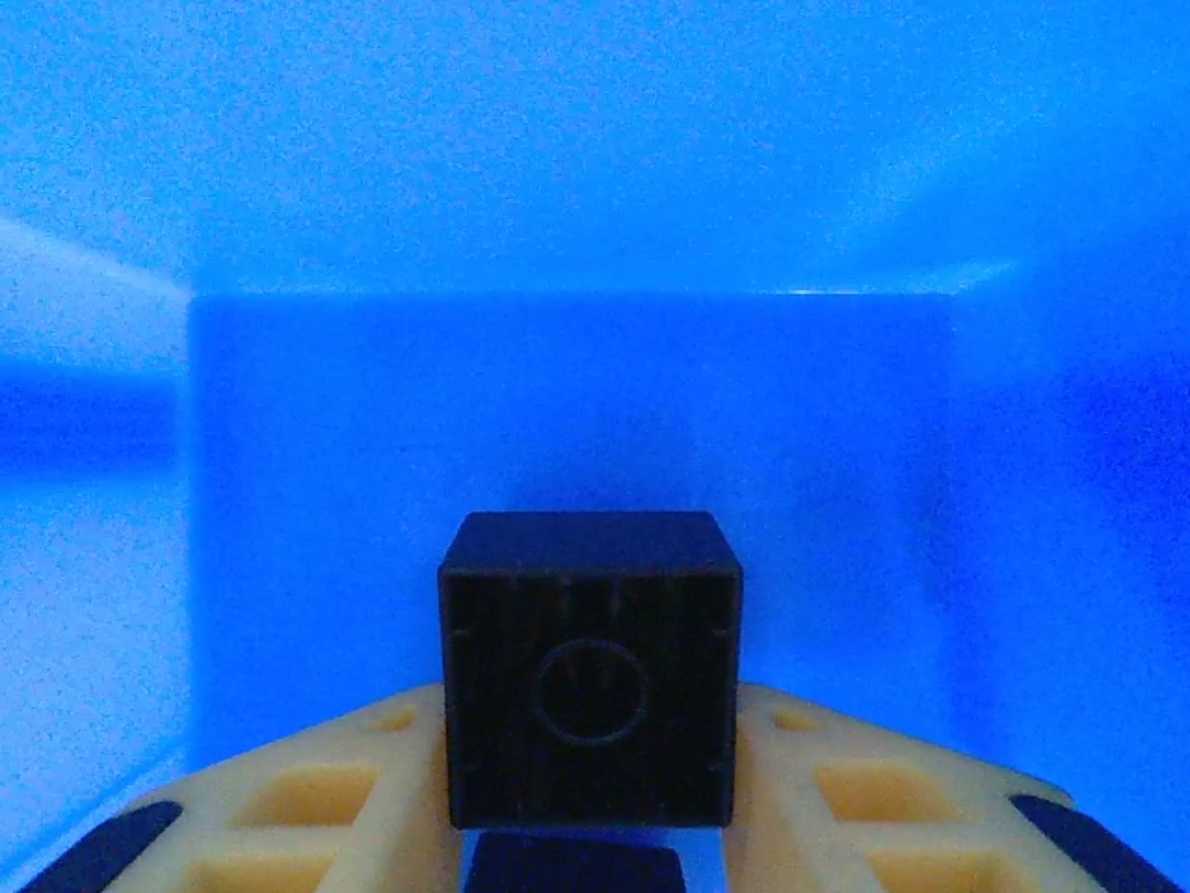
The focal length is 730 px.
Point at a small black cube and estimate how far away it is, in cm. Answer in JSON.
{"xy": [592, 622], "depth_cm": 7.6}
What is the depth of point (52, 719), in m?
0.091
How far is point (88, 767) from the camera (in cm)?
9.7
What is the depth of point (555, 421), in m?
0.115
